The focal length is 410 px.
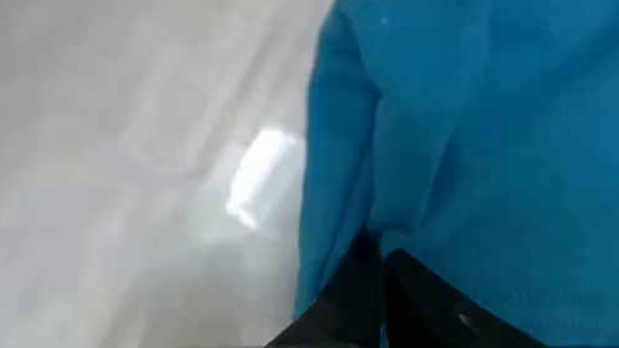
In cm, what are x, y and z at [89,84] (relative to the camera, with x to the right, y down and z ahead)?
(-6.0, -2.4, 11.8)

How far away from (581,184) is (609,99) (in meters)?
0.026

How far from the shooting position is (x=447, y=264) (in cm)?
11.1

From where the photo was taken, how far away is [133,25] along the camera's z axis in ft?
0.389

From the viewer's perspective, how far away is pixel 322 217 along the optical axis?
0.113m

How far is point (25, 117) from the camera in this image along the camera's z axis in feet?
0.385

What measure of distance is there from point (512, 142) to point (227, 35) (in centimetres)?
8.6

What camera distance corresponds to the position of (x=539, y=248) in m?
0.112

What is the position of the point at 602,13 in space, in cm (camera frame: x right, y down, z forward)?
(8.5, -4.7, 11.3)

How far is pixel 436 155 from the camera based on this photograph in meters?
0.111

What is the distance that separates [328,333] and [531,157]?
85 millimetres

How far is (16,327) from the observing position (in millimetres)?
113

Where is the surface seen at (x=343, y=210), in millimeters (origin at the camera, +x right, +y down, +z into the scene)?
(10, 10, 113)

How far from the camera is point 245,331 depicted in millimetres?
111

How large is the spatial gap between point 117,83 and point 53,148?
25mm

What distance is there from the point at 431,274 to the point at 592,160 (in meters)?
0.068

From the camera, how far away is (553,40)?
0.113 metres

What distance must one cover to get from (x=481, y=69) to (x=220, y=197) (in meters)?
0.082
